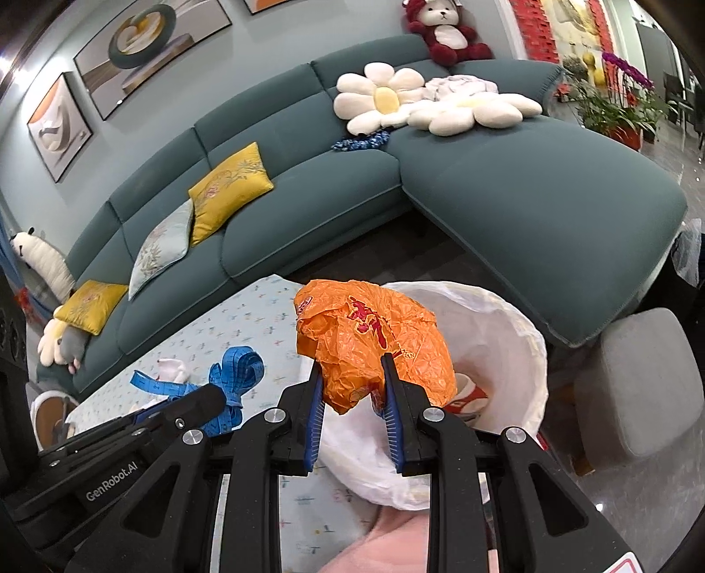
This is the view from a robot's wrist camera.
> Compute the depth of the spot at pixel [415, 130] in camera coordinates. (in cm)
87.0 centimeters
> Could you work out the distance between the spot at pixel [205, 205] and the spot at pixel [239, 343]? (in cm)
83.9 centimeters
> The spot at pixel [193, 300] is how far from the spot at pixel [415, 130]? (in cm)
103.3 centimeters
> In terms of distance to the camera, which is greater: the spot at pixel [581, 254] or the spot at pixel [205, 205]?
the spot at pixel [205, 205]
